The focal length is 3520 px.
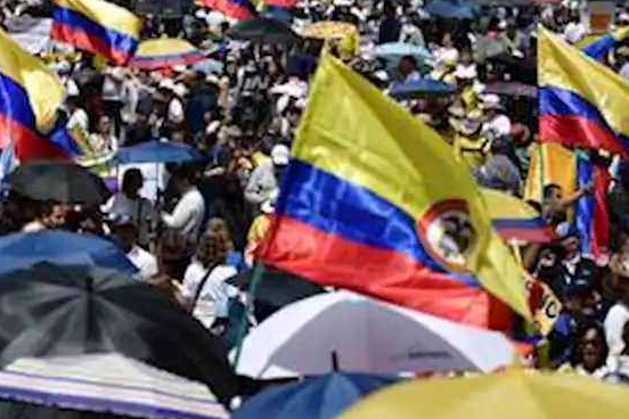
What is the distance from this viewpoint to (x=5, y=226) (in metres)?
18.5

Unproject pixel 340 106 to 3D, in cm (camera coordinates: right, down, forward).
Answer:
(8, -33, 1112)

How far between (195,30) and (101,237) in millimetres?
23343

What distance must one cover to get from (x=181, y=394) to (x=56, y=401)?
16.3 inches

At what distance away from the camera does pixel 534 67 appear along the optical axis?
1212 inches

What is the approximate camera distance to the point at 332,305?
1211 centimetres

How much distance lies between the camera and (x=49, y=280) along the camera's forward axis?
11973 mm

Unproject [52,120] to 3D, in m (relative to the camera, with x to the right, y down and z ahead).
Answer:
(-1.52, -0.52, 20.39)

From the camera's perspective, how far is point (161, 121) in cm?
2858

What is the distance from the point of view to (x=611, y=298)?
55.2ft

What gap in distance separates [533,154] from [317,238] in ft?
36.1

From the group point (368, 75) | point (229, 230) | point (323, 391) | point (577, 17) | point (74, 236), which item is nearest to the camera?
point (323, 391)

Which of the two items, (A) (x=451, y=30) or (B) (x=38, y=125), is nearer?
(B) (x=38, y=125)

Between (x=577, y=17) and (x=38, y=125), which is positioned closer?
(x=38, y=125)

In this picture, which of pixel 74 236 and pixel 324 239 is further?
pixel 74 236

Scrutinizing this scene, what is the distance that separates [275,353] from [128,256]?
4790mm

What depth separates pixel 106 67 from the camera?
30.9 meters

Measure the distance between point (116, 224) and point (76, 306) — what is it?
7.17 metres

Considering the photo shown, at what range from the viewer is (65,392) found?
34.9 ft

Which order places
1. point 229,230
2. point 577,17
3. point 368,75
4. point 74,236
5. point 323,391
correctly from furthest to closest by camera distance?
point 577,17 > point 368,75 > point 229,230 > point 74,236 > point 323,391

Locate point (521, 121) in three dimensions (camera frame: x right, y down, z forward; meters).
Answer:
(1.63, -0.70, 27.82)

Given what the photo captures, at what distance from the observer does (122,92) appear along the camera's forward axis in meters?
29.9

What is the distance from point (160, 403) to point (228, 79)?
23.0 meters
